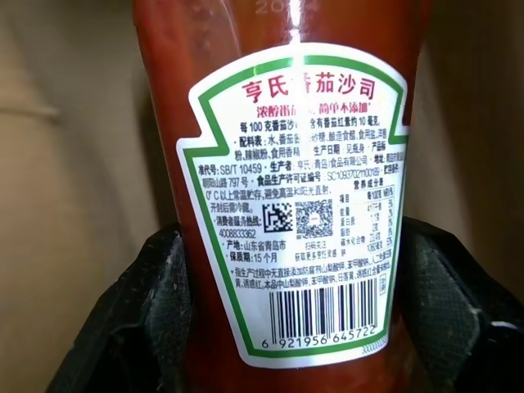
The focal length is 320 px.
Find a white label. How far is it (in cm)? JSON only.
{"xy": [293, 167], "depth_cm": 6.4}
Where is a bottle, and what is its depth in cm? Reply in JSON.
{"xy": [282, 97], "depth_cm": 6.2}
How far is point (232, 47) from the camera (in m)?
0.062
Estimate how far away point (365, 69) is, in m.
0.064
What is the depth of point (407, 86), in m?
0.070
